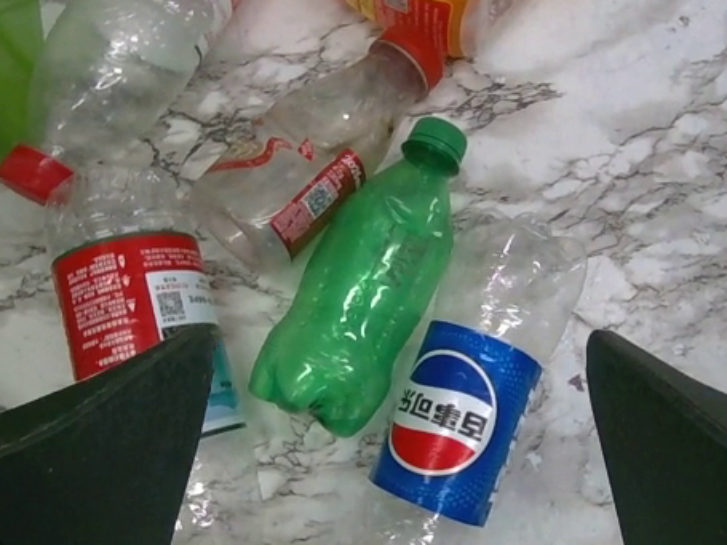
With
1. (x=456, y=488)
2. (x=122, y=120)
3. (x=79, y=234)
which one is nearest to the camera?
(x=456, y=488)

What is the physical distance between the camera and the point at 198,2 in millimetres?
324

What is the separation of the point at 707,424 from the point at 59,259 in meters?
0.26

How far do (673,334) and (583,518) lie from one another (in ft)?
0.36

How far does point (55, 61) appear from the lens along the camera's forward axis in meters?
0.31

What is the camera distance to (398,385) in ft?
1.05

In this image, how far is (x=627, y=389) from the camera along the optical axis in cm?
11.6

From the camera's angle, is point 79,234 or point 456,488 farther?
point 79,234

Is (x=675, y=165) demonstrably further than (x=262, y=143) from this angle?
Yes

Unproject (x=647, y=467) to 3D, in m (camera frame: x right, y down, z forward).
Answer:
(0.050, 0.034, 0.106)

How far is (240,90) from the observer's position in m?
0.36

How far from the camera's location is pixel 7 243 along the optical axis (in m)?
0.34

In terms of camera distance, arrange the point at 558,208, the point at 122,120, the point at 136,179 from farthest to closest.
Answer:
1. the point at 558,208
2. the point at 122,120
3. the point at 136,179

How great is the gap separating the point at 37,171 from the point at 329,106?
13.8 centimetres

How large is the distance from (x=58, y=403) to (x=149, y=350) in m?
0.03

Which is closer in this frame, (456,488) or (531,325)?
(456,488)

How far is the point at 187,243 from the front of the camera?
29.1cm

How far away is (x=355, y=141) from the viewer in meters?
0.30

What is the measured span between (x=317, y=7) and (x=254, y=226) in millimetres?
168

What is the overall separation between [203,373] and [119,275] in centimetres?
13.9

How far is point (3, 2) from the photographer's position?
0.31 m

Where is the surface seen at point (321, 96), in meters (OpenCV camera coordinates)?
(-0.020, -0.088, 0.318)

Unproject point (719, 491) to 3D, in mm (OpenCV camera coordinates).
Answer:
(47, 29, 79)
